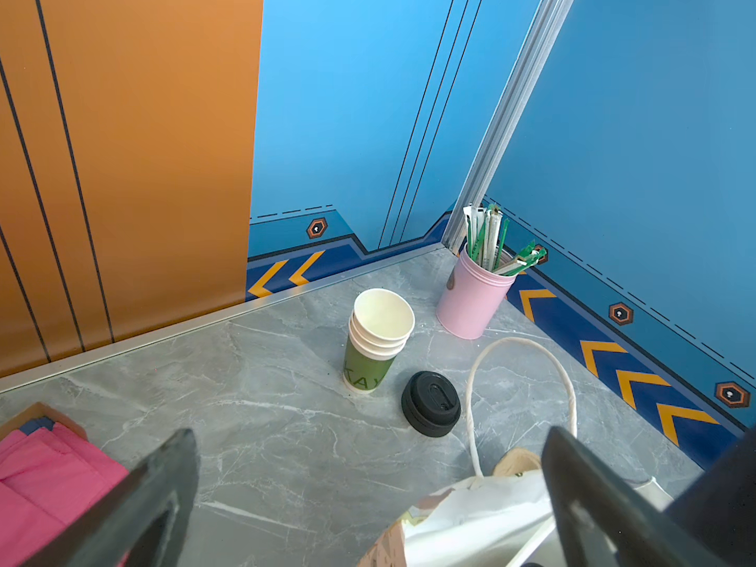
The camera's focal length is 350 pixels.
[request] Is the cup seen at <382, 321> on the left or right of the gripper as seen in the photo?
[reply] Right
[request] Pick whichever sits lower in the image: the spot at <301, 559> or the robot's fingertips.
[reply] The spot at <301, 559>
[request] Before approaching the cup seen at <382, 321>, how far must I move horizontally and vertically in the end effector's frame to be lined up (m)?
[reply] Right 0.013 metres / down 0.222 metres
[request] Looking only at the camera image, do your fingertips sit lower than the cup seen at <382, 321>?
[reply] Yes
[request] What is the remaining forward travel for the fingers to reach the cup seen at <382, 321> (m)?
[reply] 0.335 metres
